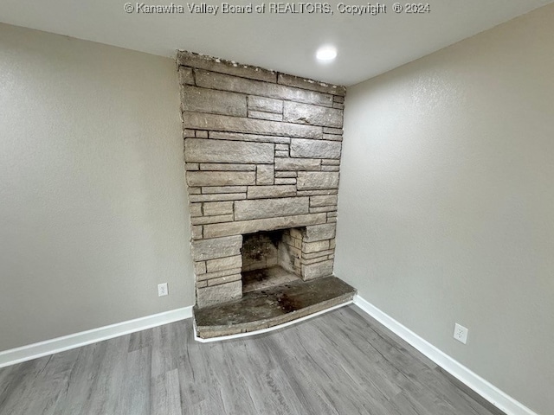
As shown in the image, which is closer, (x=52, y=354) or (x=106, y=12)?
(x=106, y=12)

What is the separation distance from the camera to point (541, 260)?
119cm

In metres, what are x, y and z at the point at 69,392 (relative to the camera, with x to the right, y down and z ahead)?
(-1.27, 1.13, 1.41)

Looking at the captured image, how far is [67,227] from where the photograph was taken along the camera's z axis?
5.30 ft

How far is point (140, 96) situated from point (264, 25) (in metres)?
1.02

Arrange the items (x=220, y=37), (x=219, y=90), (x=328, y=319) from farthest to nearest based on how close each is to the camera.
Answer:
(x=328, y=319) → (x=219, y=90) → (x=220, y=37)

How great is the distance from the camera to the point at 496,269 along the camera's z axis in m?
1.36

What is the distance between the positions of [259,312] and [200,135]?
61.4 inches

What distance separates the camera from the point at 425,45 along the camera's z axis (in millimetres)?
1493

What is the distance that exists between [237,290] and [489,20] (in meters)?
2.52

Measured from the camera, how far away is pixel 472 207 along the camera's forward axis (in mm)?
1447

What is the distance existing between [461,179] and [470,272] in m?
0.60

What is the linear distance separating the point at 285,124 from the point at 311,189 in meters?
0.69

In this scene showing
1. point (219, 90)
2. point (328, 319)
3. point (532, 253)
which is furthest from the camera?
point (328, 319)

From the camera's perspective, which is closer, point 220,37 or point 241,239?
point 220,37

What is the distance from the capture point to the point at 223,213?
1.96 m

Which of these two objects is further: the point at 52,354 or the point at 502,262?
the point at 52,354

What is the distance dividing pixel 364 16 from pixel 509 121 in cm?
98

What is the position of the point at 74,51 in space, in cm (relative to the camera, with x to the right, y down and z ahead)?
(-131, -101, 149)

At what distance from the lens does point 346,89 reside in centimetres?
233

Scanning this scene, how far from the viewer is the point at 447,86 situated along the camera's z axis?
1525 millimetres

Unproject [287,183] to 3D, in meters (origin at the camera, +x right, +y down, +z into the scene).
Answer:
(0.10, -0.23, 2.20)

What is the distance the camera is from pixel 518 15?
3.91 feet
